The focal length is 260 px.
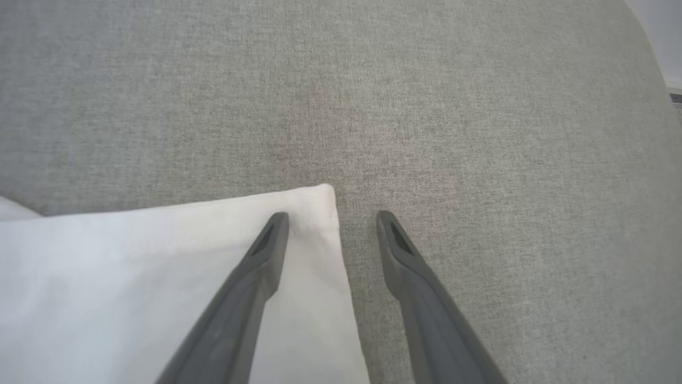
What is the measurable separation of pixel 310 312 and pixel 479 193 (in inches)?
3.59

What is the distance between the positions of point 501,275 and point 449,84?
9.6 cm

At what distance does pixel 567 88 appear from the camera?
14.8cm

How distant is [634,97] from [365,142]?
0.192 meters

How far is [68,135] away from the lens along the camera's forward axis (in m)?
0.097

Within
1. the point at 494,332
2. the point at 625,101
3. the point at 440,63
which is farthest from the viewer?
the point at 625,101

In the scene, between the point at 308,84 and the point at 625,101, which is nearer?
the point at 308,84

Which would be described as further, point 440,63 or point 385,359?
point 440,63

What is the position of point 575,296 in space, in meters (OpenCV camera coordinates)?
(0.111, 0.041, 0.121)

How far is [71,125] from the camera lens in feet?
0.322

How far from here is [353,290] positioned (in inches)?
4.05

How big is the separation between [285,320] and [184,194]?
0.061m

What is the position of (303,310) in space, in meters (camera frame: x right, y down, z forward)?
(-0.015, 0.037, 0.099)

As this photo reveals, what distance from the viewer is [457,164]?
0.122 m

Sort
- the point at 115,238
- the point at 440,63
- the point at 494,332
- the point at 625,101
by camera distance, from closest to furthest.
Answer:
1. the point at 115,238
2. the point at 494,332
3. the point at 440,63
4. the point at 625,101

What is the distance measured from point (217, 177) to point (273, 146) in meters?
0.025

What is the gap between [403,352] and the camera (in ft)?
0.336

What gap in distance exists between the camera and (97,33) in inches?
4.32

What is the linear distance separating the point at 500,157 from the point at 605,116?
88 mm

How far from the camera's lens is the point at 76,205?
0.092 metres

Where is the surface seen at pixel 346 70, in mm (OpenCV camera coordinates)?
(2, -67, 123)

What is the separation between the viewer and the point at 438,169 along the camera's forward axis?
4.71 inches

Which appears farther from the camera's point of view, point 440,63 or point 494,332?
point 440,63
